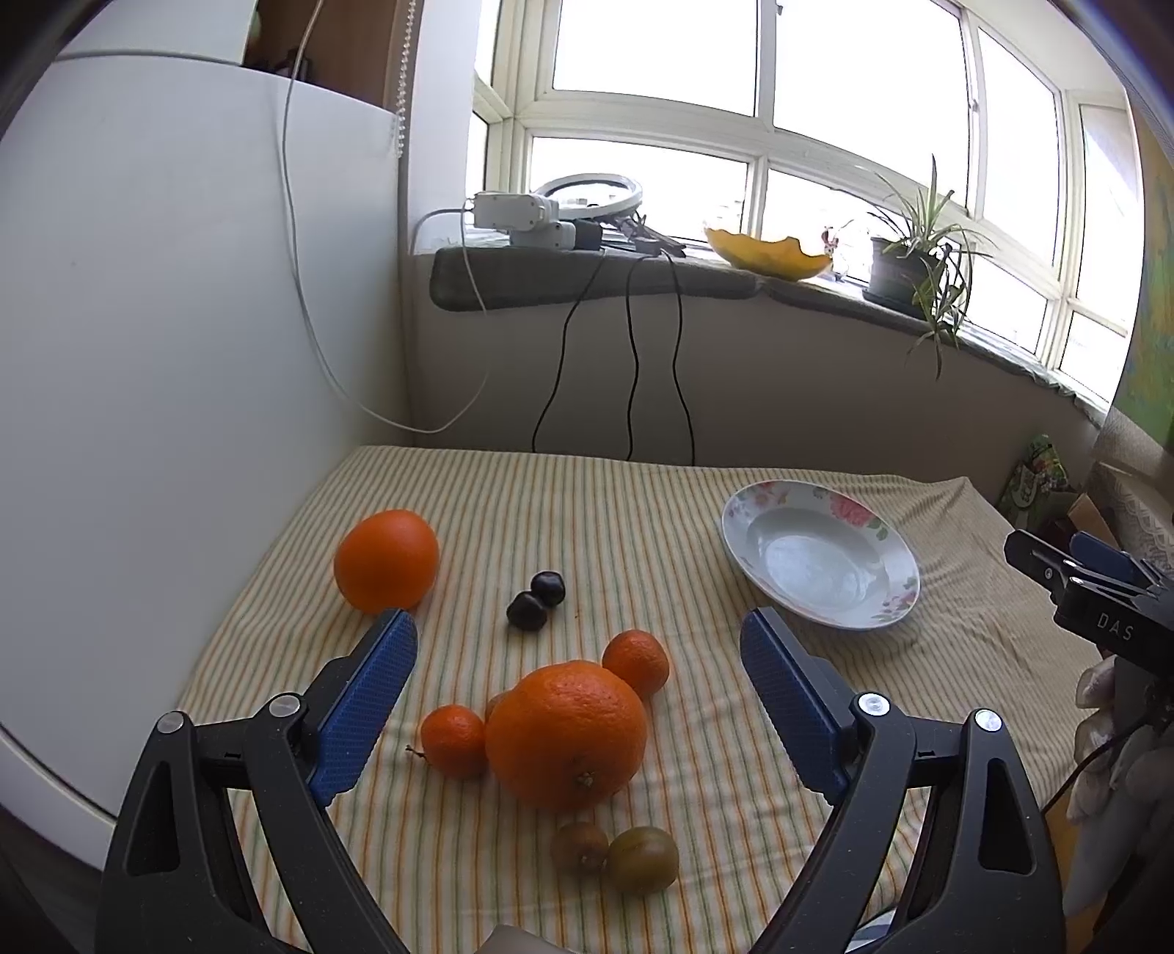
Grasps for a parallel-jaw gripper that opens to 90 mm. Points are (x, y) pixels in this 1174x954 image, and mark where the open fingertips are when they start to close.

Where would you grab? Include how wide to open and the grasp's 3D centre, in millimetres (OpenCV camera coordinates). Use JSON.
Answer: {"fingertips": [[508, 597], [550, 634]], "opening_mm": 42, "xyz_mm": [-32, 83, 284]}

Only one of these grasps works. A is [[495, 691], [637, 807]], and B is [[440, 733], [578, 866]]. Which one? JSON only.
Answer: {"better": "A", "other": "slips"}

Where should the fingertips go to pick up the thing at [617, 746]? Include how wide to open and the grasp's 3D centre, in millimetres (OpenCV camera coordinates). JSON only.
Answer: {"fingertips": [[469, 729], [663, 749]], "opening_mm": 90, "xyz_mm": [-6, 117, 182]}

